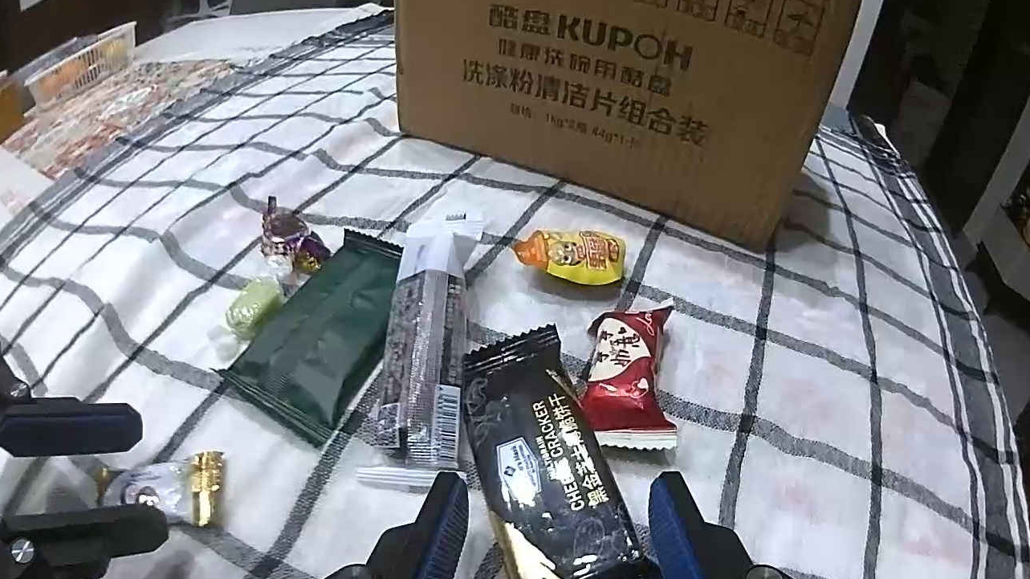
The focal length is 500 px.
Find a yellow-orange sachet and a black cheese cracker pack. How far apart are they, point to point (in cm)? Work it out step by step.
Yellow-orange sachet: pixel (571, 258), depth ≈ 19.5 cm
Black cheese cracker pack: pixel (551, 481), depth ≈ 13.0 cm
Gap across the image ≈ 7.2 cm
Depth gap = 19.5 - 13.0 = 6.5 cm
Straight-line distance = √(gap across the image² + depth gap²) = √(7.2² + 6.5²) = 9.7 cm
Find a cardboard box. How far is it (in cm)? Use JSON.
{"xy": [616, 71], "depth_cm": 20.4}
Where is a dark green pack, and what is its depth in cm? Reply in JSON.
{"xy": [319, 336], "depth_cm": 16.0}
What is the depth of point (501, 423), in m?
0.145
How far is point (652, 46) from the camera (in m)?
0.188
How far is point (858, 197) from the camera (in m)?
0.319
